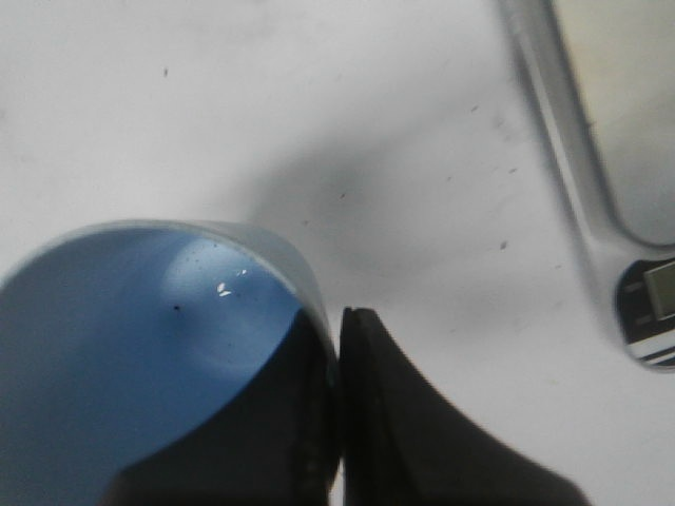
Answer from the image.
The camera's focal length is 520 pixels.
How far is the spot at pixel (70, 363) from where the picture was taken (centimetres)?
13.9 centimetres
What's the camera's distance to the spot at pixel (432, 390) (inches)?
3.3 inches
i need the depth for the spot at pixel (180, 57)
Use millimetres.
218 millimetres
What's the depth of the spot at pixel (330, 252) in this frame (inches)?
9.0 inches
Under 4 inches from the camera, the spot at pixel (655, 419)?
no
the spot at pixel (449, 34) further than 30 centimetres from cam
no
